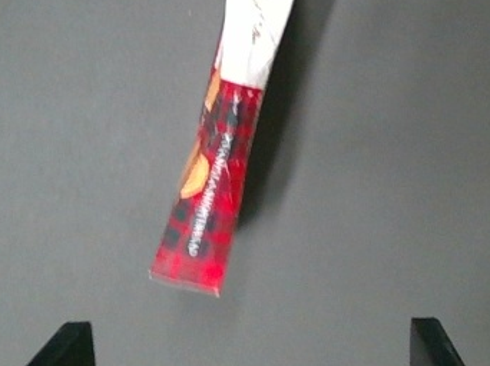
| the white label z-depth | 28 cm |
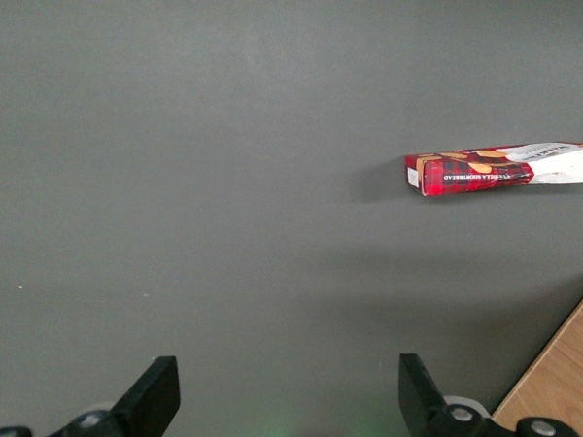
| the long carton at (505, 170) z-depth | 43 cm |
